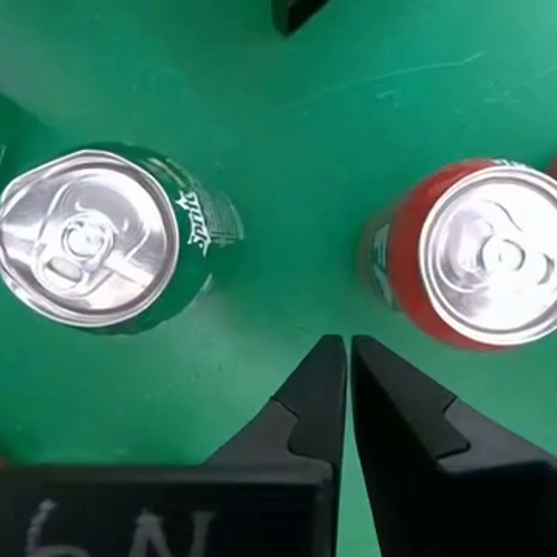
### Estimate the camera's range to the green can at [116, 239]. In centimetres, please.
14.4 cm

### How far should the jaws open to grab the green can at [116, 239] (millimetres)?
64 mm

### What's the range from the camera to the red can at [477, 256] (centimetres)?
15.0 cm

